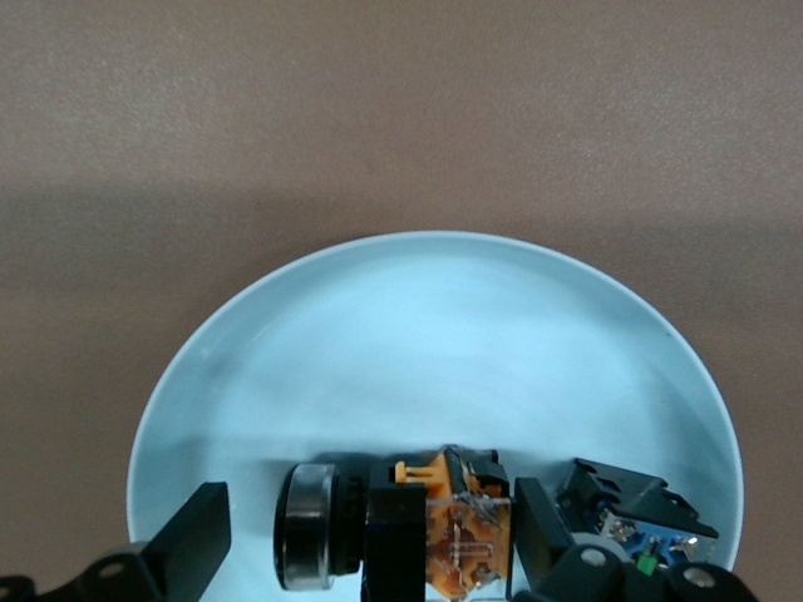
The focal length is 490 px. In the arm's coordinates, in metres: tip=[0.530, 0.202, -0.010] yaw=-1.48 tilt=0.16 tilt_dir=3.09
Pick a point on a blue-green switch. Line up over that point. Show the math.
Blue-green switch: at (627, 522)
Where the gripper would land: (375, 490)
Error right in the picture ≈ 0.074 m
Error up in the picture ≈ 0.007 m (as if seen from straight overhead; perspective puts the point's pixel below the landing spot)
Picture right, in the arm's axes = (cos(yaw), sin(yaw)) = (cos(-1.48), sin(-1.48)) = (0.091, -0.996)
Picture up, in the arm's axes = (-sin(yaw), cos(yaw)) = (0.996, 0.091)
Move = error right * picture right + error up * picture up = 0.074 * (0.091, -0.996) + 0.007 * (0.996, 0.091) = (0.014, -0.073) m
Goal = tip + move = (0.530, 0.202) + (0.014, -0.073) = (0.544, 0.129) m
Distance to move = sqrt(0.014^2 + (-0.073)^2) = 0.074 m
Lined up before moving (within 0.02 m)? 0.074 >= 0.02, so no
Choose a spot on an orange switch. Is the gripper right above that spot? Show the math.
Orange switch: at (467, 542)
Where the gripper would land: (375, 490)
Error right in the picture ≈ 0.028 m
Error up in the picture ≈ 0.003 m
Picture right, in the arm's axes = (cos(yaw), sin(yaw)) = (cos(-1.48), sin(-1.48)) = (0.091, -0.996)
Picture up, in the arm's axes = (-sin(yaw), cos(yaw)) = (0.996, 0.091)
Move = error right * picture right + error up * picture up = 0.028 * (0.091, -0.996) + 0.003 * (0.996, 0.091) = (0.006, -0.028) m
Goal = tip + move = (0.530, 0.202) + (0.006, -0.028) = (0.536, 0.174) m
Distance to move = sqrt(0.006^2 + (-0.028)^2) = 0.029 m
Lined up (within 0.02 m)? 0.029 >= 0.02, so no
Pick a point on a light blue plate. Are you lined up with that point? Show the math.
Light blue plate: at (441, 325)
Where the gripper would land: (375, 490)
Error right in the picture ≈ 0.022 m
Error up in the picture ≈ 0.059 m
Picture right, in the arm's axes = (cos(yaw), sin(yaw)) = (cos(-1.48), sin(-1.48)) = (0.091, -0.996)
Picture up, in the arm's axes = (-sin(yaw), cos(yaw)) = (0.996, 0.091)
Move = error right * picture right + error up * picture up = 0.022 * (0.091, -0.996) + 0.059 * (0.996, 0.091) = (0.061, -0.017) m
Goal = tip + move = (0.530, 0.202) + (0.061, -0.017) = (0.591, 0.185) m
Distance to move = sqrt(0.061^2 + (-0.017)^2) = 0.063 m
Lined up (within 0.02 m)? 0.063 >= 0.02, so no
